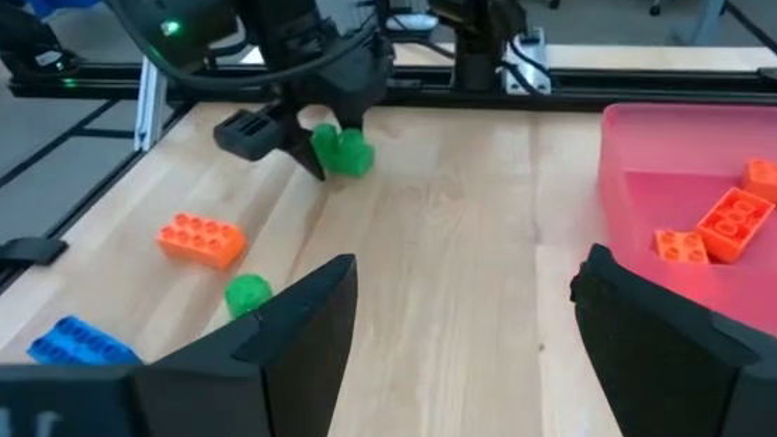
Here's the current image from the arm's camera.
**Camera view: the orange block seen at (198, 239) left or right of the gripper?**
Should be left.

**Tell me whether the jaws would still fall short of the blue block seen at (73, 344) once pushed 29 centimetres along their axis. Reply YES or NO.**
NO

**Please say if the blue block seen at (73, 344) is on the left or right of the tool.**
It's left for the blue block seen at (73, 344).

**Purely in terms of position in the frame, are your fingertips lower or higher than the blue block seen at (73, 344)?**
In the frame, the fingertips appear higher than the blue block seen at (73, 344).

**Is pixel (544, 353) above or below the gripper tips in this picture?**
In the picture, pixel (544, 353) is below the gripper tips.

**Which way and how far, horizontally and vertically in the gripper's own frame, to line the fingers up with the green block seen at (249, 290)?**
The alignment correction needed for the green block seen at (249, 290) in the tool frame is 12.1 centimetres to the left and 10.6 centimetres down.

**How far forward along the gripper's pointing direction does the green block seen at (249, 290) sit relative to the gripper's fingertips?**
Something like 15.8 centimetres.

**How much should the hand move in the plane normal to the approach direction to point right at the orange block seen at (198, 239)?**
Move 18.5 centimetres to the left and 10.4 centimetres down.

